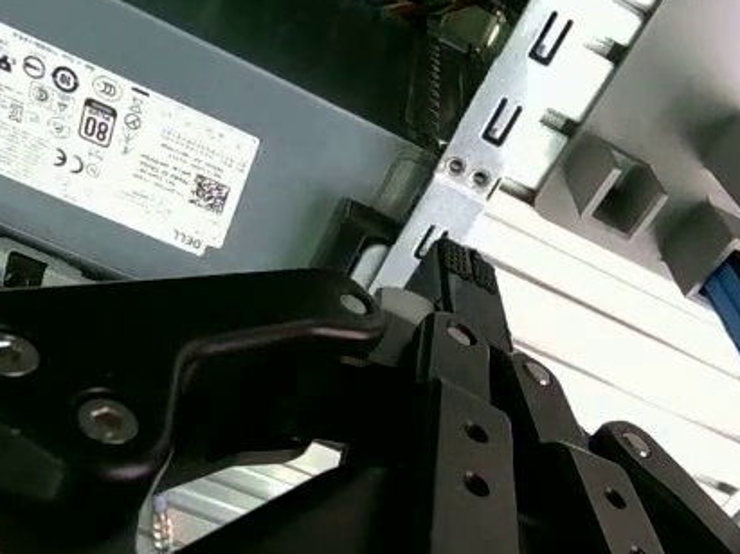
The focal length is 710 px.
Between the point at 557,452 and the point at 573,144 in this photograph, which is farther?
the point at 573,144

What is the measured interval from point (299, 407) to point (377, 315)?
0.020 metres

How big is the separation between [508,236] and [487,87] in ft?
0.709

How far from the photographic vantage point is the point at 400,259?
198mm

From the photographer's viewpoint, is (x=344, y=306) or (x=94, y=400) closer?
(x=94, y=400)

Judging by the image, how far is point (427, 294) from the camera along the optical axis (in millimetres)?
150

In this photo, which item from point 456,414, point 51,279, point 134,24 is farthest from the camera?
point 51,279

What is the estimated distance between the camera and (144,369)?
82mm

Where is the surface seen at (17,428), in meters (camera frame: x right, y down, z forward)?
(-0.033, 0.014, 0.068)

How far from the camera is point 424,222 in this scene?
19.1cm

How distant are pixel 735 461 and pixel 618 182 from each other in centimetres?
22.8

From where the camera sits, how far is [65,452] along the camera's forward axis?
0.067 meters

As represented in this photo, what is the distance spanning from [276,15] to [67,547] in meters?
0.203

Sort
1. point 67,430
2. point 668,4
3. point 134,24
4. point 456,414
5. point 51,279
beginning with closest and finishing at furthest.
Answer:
point 67,430, point 456,414, point 134,24, point 51,279, point 668,4

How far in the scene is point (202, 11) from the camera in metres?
0.208

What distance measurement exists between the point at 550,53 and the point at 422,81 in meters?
0.089

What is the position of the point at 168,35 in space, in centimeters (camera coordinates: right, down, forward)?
(-5.1, -6.1, 18.9)

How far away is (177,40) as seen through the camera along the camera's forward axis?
7.47 inches

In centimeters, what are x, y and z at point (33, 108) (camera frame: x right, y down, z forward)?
(-9.1, -4.5, 20.2)

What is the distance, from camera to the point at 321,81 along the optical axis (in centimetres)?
20.4

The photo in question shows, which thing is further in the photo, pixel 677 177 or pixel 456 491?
pixel 677 177

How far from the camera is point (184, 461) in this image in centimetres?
9.4

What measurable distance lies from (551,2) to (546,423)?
0.328 ft
